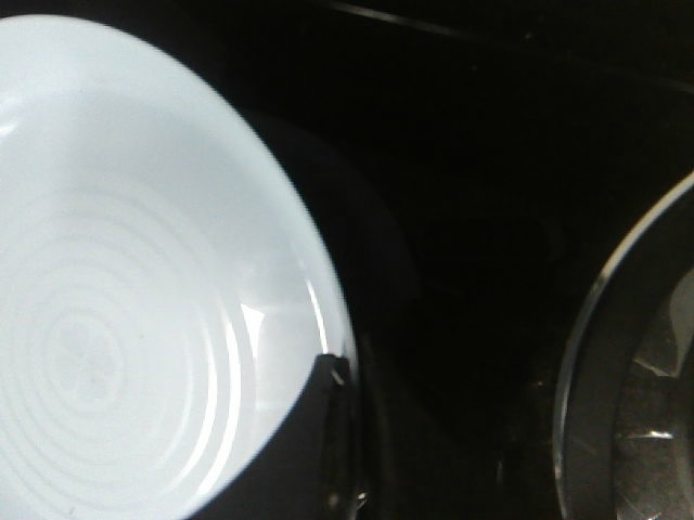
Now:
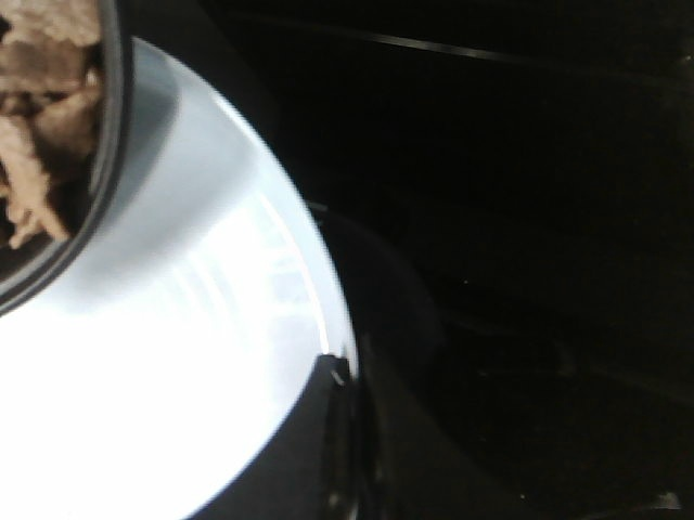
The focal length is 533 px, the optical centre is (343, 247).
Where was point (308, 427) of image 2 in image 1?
on the gripper
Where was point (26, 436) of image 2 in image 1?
out of view
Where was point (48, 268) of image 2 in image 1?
out of view
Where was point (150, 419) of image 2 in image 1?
out of view
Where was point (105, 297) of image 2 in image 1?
out of view
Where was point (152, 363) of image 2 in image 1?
out of view
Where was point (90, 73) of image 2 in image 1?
out of view
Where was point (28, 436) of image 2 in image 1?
out of view
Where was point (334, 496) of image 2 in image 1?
on the gripper
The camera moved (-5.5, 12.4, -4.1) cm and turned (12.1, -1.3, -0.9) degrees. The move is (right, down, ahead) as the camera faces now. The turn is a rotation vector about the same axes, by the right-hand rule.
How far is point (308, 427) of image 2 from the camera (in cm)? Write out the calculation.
In image 1: it moves with the camera, so can't triangulate
Depth ≈ 8.3 cm
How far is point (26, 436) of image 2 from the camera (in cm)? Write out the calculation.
In image 1: out of view, so can't triangulate
Depth ≈ 16.7 cm
